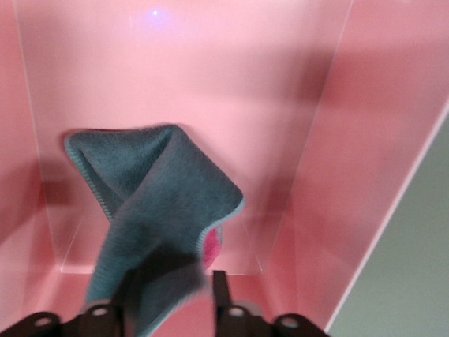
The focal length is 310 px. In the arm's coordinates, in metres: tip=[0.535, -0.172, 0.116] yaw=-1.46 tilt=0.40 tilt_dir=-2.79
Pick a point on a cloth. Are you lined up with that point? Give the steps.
Cloth: at (155, 216)
Where the gripper would land: (178, 288)
Error right in the picture ≈ -0.011 m
Error up in the picture ≈ 0.022 m
Picture right, in the arm's axes = (cos(yaw), sin(yaw)) = (cos(-1.46), sin(-1.46)) = (0.111, -0.994)
Picture up, in the arm's axes = (-sin(yaw), cos(yaw)) = (0.994, 0.111)
Move = error right * picture right + error up * picture up = -0.011 * (0.111, -0.994) + 0.022 * (0.994, 0.111) = (0.021, 0.013) m
Target = tip + move = (0.535, -0.172) + (0.021, 0.013) = (0.556, -0.159) m
Length of the move = sqrt(0.021^2 + 0.013^2) = 0.025 m
Lined up (within 0.02 m)? 0.025 >= 0.02, so no
